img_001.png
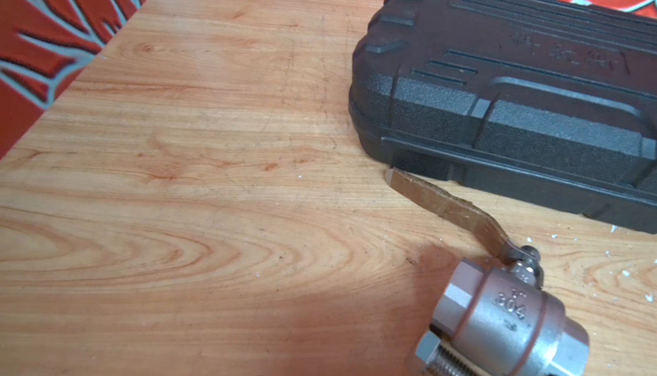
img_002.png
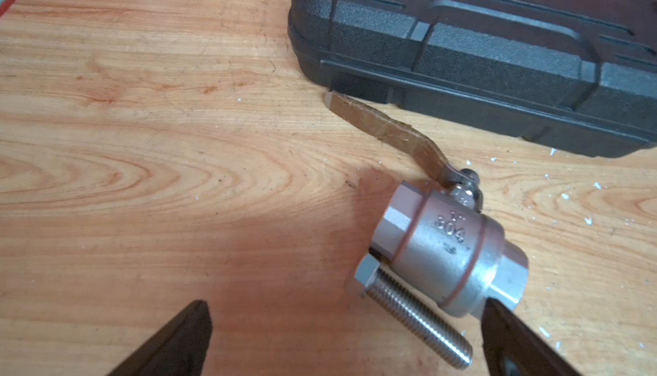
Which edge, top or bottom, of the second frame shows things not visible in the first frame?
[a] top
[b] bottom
b
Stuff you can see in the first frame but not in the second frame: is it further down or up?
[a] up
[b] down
a
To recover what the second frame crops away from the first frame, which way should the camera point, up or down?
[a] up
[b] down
a
